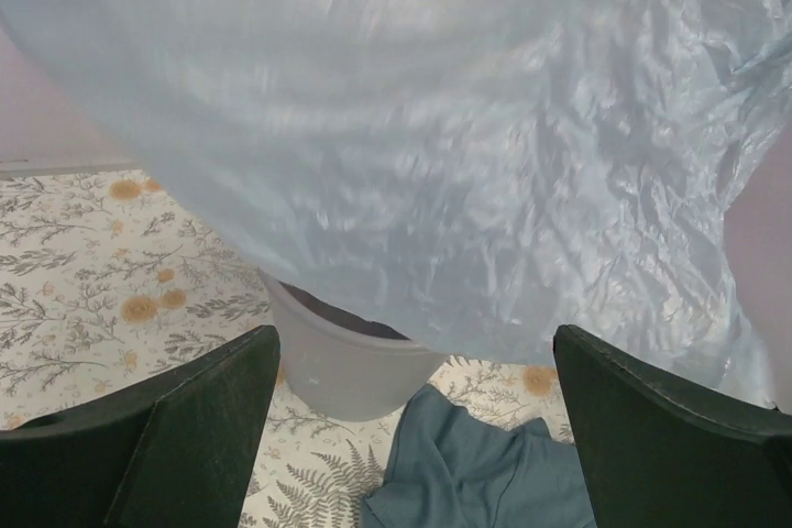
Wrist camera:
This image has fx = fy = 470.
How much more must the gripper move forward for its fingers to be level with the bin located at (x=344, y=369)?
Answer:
11.4cm
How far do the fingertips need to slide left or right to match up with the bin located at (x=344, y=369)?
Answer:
Left: 6.9cm
